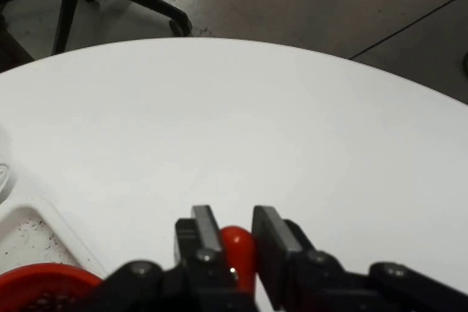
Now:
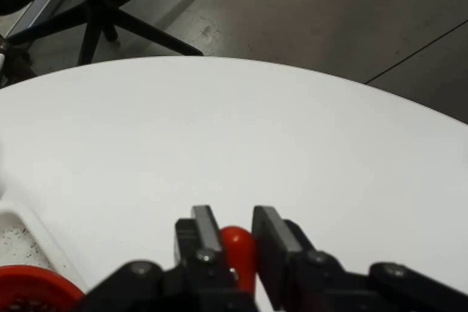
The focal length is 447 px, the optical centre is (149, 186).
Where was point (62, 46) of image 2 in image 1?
[38, 7]
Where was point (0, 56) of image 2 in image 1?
out of view
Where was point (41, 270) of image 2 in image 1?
[65, 266]
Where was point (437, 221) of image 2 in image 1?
[443, 203]
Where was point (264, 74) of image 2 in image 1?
[272, 56]
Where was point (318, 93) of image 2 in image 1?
[327, 76]
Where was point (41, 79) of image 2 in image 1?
[38, 63]
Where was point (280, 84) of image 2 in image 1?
[289, 67]
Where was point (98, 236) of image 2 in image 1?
[115, 226]
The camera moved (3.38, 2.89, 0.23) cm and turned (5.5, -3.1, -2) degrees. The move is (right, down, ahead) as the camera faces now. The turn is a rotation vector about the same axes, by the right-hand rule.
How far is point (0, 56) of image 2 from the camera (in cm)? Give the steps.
In image 1: out of view, so can't triangulate
Estimated depth ≈ 73.6 cm
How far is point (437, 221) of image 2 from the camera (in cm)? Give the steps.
In image 1: (443, 203)
Lens distortion: small
With the camera's turn undone = (443, 203) rotated by (-5.5, 3.1, 2) degrees = (480, 259)
Shift in x = 480 - 437 = 43 px
Pixels from centre = 480 - 149 = 331 px
Depth = (focal length * move right - pixels from centre * move ahead) / shift = (447 * 3.38 - 331 * 0.23) / 43 = (1510.86 - 76.13) / 43 = 1434.73 / 43 = 33.4 cm
